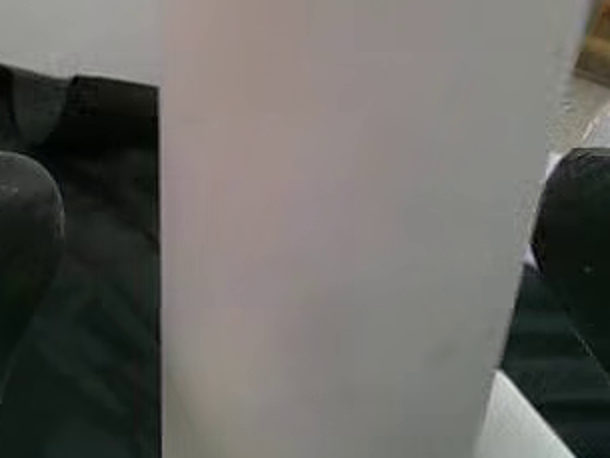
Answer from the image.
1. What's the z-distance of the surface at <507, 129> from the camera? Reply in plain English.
The depth of the surface at <507, 129> is 66 mm.
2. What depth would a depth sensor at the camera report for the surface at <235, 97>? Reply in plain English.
Looking through the camera, the surface at <235, 97> is about 64 mm away.
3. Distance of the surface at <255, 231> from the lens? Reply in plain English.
From where the picture was taken, the surface at <255, 231> is about 70 mm away.
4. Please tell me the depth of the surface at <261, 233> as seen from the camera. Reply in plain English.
The surface at <261, 233> sits 70 mm from the camera.
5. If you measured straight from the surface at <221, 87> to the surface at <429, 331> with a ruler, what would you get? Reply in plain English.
The distance from the surface at <221, 87> to the surface at <429, 331> is 30 mm.
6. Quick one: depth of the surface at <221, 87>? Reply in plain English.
The depth of the surface at <221, 87> is 64 mm.
